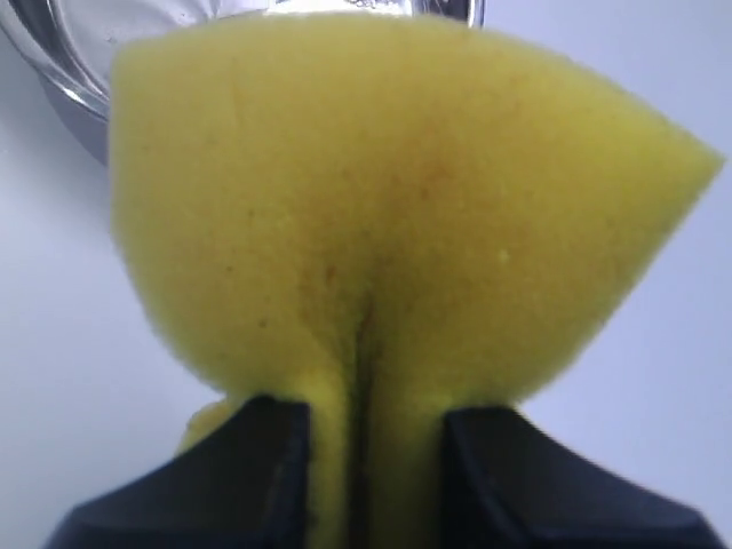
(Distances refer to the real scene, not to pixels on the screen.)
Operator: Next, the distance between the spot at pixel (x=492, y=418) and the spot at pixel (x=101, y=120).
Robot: Just about 25.3 cm.
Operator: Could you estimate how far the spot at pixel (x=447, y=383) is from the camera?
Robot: Depth: 9.0 cm.
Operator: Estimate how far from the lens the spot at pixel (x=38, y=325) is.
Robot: The camera is 24.0 cm from the spot at pixel (x=38, y=325).
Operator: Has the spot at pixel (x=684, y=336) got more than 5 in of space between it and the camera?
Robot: yes
